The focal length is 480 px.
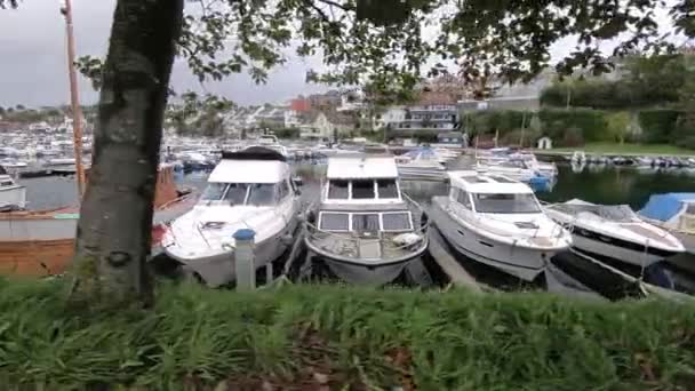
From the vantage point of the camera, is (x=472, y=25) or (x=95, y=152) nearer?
(x=95, y=152)

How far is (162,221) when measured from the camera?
14930 mm

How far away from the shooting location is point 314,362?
302cm

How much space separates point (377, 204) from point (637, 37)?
1015 centimetres

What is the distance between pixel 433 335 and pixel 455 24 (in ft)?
9.13

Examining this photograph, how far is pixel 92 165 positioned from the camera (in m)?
3.03

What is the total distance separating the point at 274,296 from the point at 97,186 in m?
1.42

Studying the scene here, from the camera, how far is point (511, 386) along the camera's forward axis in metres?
2.93

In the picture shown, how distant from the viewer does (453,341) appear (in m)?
3.14

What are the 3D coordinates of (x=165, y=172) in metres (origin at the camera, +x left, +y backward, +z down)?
(7.91, -21.00, -1.02)

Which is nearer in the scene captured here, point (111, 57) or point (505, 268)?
point (111, 57)

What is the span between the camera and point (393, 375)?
117 inches

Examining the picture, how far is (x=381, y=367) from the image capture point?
9.86 ft

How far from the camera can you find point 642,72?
4.05 meters

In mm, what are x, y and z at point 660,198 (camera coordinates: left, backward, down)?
(-11630, -18016, 106)

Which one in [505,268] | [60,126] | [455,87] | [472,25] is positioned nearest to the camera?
[472,25]

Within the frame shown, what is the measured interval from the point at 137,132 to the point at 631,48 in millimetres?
3776

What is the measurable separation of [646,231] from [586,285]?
2.55 m

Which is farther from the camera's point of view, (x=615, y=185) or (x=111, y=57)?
(x=615, y=185)

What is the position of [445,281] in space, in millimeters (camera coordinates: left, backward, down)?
(-2612, -12945, 2307)

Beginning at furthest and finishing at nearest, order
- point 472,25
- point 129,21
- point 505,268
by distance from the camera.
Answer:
point 505,268
point 472,25
point 129,21

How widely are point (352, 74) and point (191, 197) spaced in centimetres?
1593

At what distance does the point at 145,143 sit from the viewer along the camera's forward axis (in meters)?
3.00
